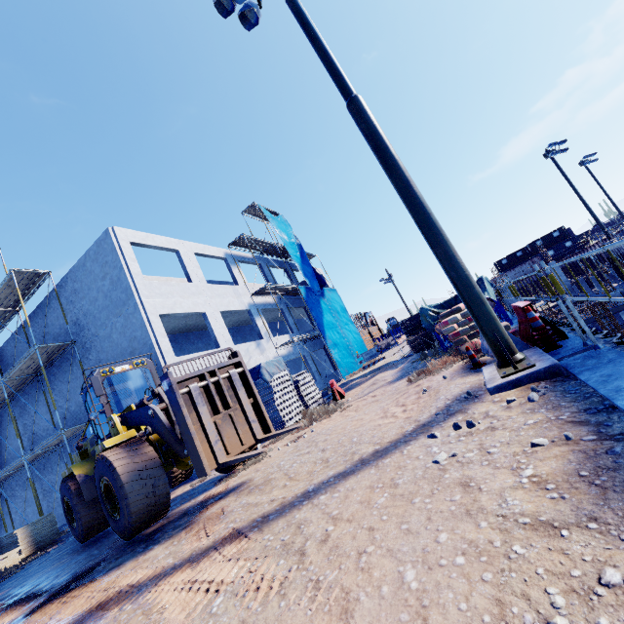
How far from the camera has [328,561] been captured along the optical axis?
266 centimetres

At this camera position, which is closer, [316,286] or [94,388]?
[94,388]

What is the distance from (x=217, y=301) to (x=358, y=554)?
17.0 metres

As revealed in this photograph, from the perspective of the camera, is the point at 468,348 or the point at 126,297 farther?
the point at 126,297

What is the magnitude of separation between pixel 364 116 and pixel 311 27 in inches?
92.1

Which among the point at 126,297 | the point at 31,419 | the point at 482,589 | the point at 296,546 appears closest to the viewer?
the point at 482,589

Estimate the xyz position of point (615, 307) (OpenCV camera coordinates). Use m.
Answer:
(19.59, -0.28, 20.12)

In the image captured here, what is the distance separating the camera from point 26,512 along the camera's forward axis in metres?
19.4

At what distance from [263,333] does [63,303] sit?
10.9 meters

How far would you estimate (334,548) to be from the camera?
2795 mm

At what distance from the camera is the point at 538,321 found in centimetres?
543

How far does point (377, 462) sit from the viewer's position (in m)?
4.28

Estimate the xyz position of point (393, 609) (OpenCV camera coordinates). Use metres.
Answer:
(0.49, 1.79, 1.88)

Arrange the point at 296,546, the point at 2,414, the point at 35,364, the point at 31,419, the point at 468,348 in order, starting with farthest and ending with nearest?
the point at 2,414 > the point at 31,419 > the point at 35,364 > the point at 468,348 > the point at 296,546

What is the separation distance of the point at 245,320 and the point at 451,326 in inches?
722

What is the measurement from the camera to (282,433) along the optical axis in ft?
20.7

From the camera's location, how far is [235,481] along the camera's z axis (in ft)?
24.7

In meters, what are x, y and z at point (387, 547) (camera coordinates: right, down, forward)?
(0.60, 1.86, 2.46)

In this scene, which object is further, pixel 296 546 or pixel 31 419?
pixel 31 419

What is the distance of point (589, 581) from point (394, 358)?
18884 millimetres

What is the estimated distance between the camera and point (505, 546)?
6.42 ft

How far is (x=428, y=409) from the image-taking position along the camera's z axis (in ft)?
17.7

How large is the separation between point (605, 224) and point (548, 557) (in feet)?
312
